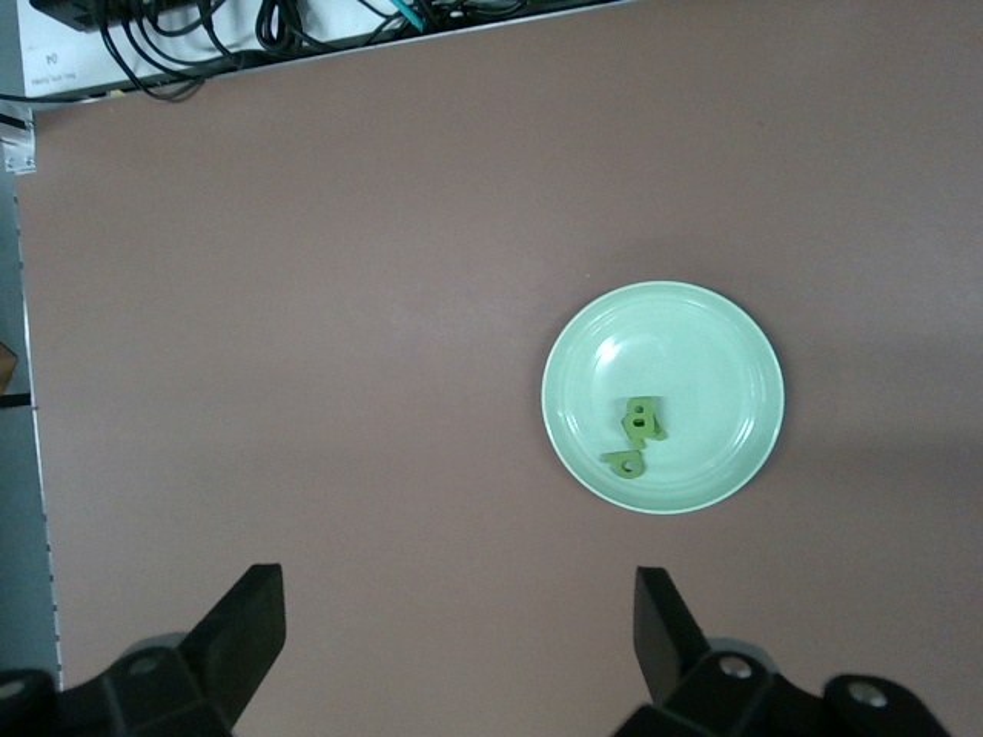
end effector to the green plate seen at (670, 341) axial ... 14.3 in
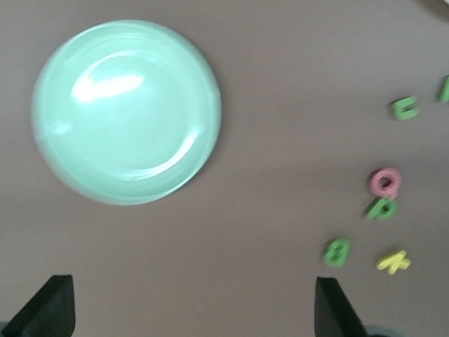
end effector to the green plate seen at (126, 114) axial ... 12.3 in
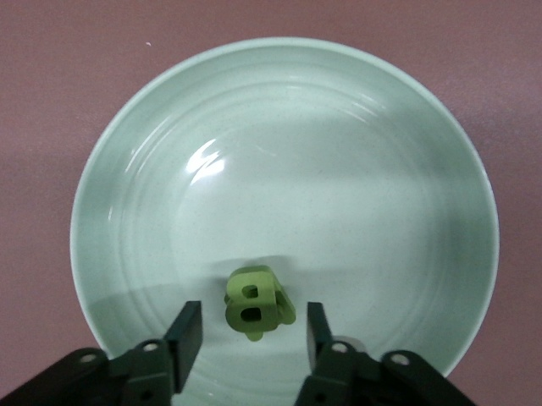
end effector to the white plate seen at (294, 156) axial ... 0.3 in
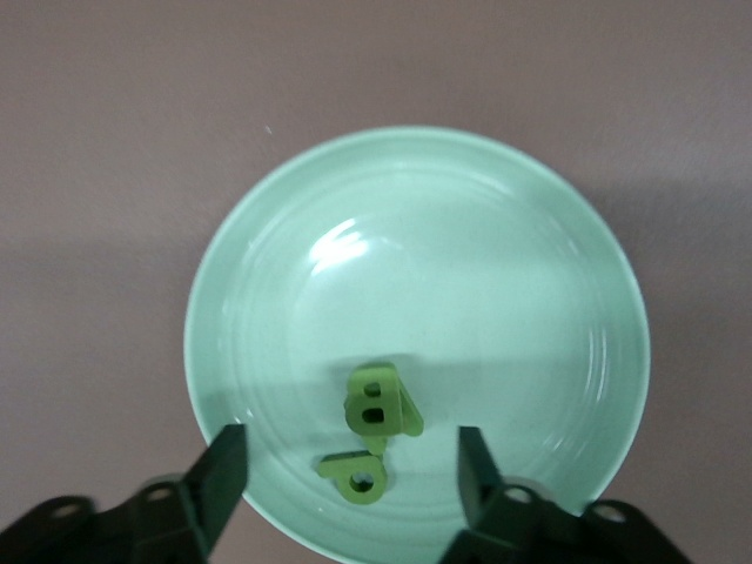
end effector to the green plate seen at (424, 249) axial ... 2.0 in
